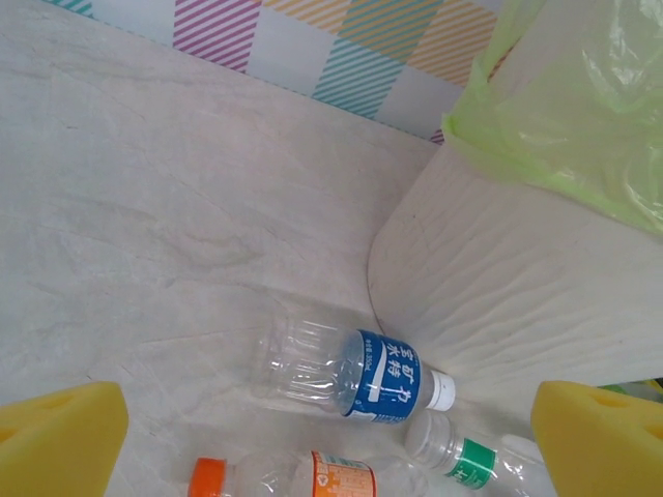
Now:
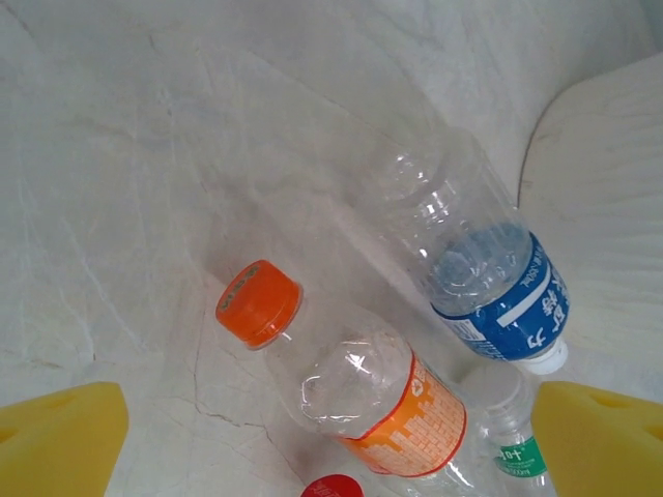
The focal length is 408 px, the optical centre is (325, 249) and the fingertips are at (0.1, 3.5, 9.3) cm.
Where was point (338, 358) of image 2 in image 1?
[260, 490]
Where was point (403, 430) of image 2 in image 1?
out of view
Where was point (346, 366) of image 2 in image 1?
[265, 492]
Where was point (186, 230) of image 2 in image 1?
[153, 465]
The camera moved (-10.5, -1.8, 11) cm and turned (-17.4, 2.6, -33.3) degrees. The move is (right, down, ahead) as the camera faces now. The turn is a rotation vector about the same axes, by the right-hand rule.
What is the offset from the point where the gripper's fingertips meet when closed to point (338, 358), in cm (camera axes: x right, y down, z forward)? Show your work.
Match in image 1: (260, 490)
Lens distortion: small
Without the rotation = (260, 490) rotated by (17.4, -2.6, 33.3) degrees = (171, 282)
Shift in x = 171 − 338 = -167 px
Pixels from centre = 171 − 325 = -154 px
Depth = (focal length × move right − pixels from centre × move ahead) / shift = (408 × (-10.5) − (-154) × 11) / (-167) = (-4284 − (-1694)) / (-167) = -2590 / (-167) = 15.5 cm
Right of the camera = (x − centre x) × depth / focal length = (338 − 325) × 15.5 / 408 = 0.5 cm
Down from the camera = (y − centre y) × depth / focal length = (358 − 249) × 15.5 / 408 = 4.1 cm
From the fingertips = (right, down, depth) − fingertips = (0.5, 4.1, 15.5) − (0.1, 3.5, 9.3) = (0.4, 0.6, 6.2) cm
Between the fingers? no
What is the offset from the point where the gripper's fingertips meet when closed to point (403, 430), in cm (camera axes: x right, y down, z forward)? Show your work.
Match in image 1: out of view, so can't triangulate
Estimated depth ≈ 16.1 cm
Right of the camera = (x − centre x) × depth / focal length = (403 − 325) × 16.1 / 408 = 3.1 cm
Down from the camera = (y − centre y) × depth / focal length = (430 − 249) × 16.1 / 408 = 7.1 cm
From the fingertips = (right, down, depth) − fingertips = (3.1, 7.1, 16.1) − (0.1, 3.5, 9.3) = (3.0, 3.6, 6.8) cm
Between the fingers? no
